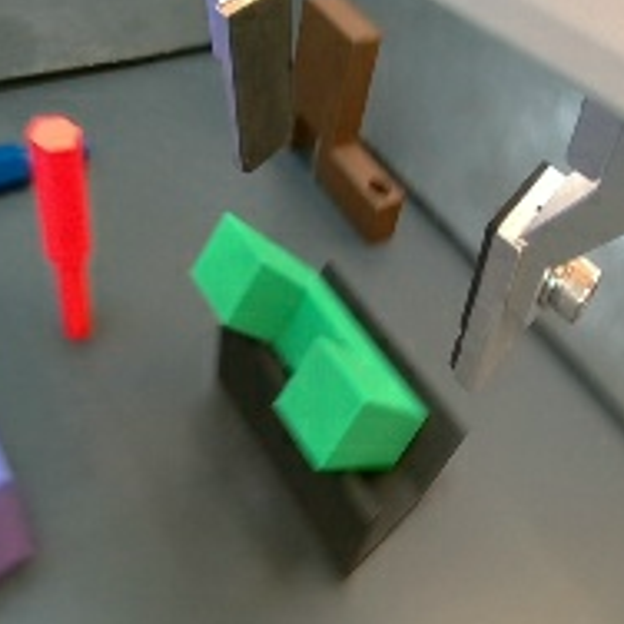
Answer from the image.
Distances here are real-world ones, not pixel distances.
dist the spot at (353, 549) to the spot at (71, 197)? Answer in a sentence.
Taking depth into account, the spot at (353, 549) and the spot at (71, 197) are 18.7 cm apart.
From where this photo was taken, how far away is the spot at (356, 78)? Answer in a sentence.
The camera sees the spot at (356, 78) at a depth of 40.0 cm.
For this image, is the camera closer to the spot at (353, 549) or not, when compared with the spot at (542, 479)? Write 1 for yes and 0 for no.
1
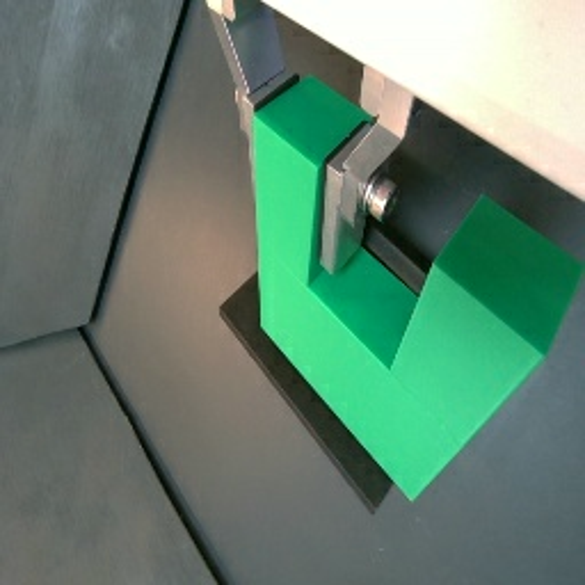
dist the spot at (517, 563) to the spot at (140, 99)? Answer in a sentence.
Taking depth into account, the spot at (517, 563) and the spot at (140, 99) are 33.2 cm apart.
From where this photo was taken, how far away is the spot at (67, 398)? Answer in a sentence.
The camera sees the spot at (67, 398) at a depth of 32.9 cm.
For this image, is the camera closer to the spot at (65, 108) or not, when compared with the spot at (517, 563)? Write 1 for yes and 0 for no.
0
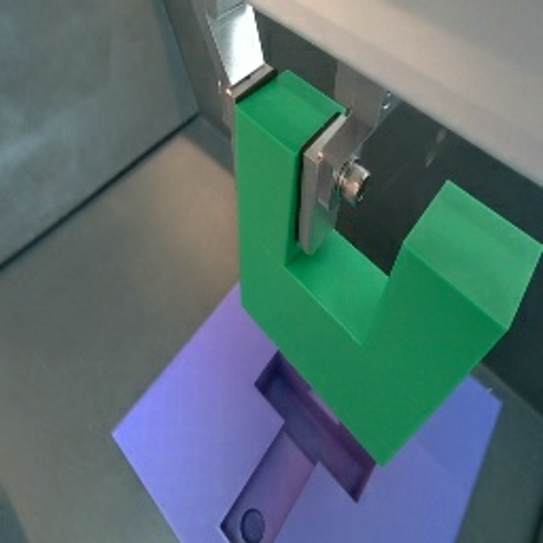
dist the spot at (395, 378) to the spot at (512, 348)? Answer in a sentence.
Taking depth into account, the spot at (395, 378) and the spot at (512, 348) are 27.4 cm apart.
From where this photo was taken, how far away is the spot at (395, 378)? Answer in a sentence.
The camera sees the spot at (395, 378) at a depth of 12.6 cm.
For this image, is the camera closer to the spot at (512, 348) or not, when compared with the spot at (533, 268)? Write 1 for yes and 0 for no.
0
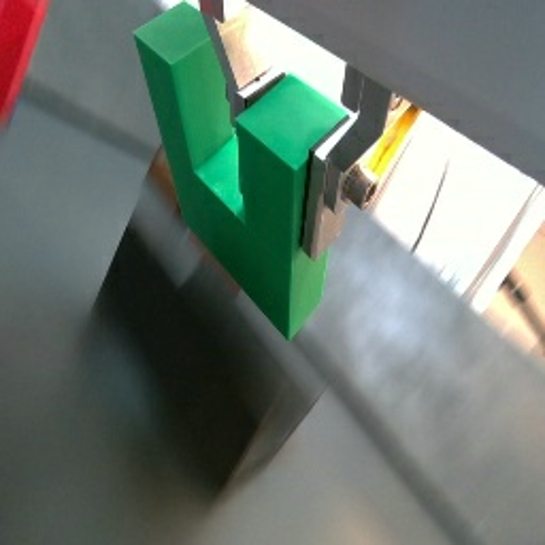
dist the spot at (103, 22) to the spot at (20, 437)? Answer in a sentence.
Taking depth into account, the spot at (103, 22) and the spot at (20, 437) are 45.4 cm apart.
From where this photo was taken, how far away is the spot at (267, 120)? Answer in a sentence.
The camera sees the spot at (267, 120) at a depth of 12.1 cm.
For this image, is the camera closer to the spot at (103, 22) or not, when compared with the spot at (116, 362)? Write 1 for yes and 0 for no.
0
